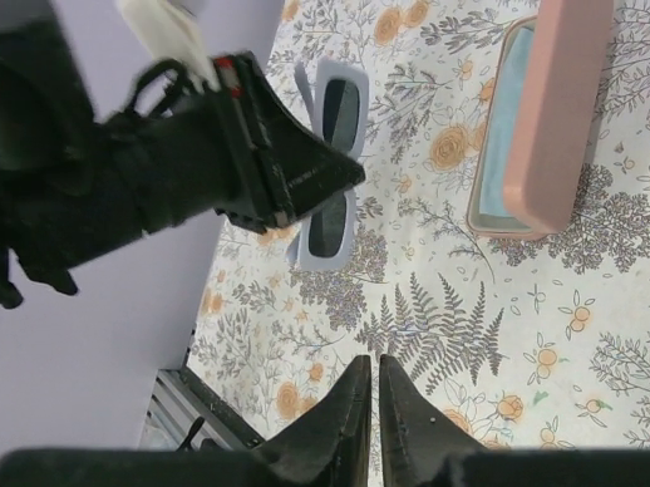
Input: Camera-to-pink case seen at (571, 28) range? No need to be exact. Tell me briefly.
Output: 27cm.
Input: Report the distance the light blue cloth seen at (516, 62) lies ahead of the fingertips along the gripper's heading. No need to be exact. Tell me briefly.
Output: Still 29cm.
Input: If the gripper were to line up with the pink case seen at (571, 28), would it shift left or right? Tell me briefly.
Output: I'm going with right.
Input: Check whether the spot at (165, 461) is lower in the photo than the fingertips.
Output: Yes.
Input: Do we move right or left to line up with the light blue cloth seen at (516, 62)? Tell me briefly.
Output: I'm going with right.
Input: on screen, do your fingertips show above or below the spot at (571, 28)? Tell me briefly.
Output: In the camera image, the fingertips are below the spot at (571, 28).
